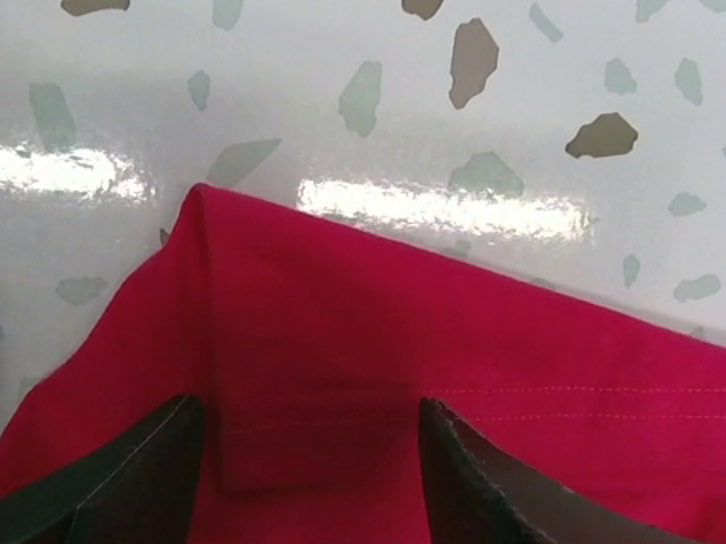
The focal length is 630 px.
Would you say the spot at x=640, y=80 sits under 9 cm away from the camera?

no

Would you say the spot at x=34, y=380 sits under 31 cm away from the camera?

yes

Would you say the spot at x=434, y=308 sits under 10 cm away from the camera?

no

Would you say the spot at x=517, y=212 sits under 20 cm away from the camera?

yes

